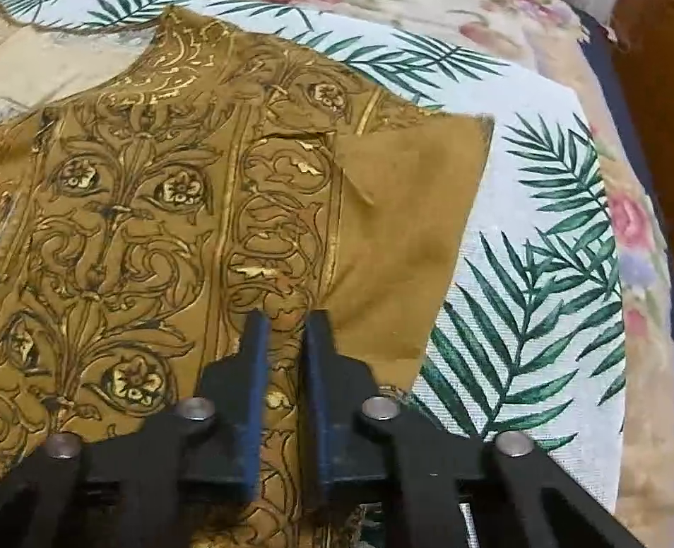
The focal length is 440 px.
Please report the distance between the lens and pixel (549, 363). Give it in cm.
The z-distance from the camera to pixel (549, 363) is 13.9 cm.
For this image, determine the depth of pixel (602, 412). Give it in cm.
In this image, the depth of pixel (602, 412) is roughly 13.2 cm.
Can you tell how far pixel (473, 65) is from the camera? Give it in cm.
From the viewpoint of this photo, pixel (473, 65) is 21.7 cm away.
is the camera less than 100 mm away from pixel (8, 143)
no
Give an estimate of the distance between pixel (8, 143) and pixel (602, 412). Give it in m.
The segment joining pixel (8, 143) and pixel (602, 412) has a length of 0.263 m.
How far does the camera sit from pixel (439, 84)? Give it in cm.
Pixel (439, 84) has a depth from the camera of 20.2 cm.
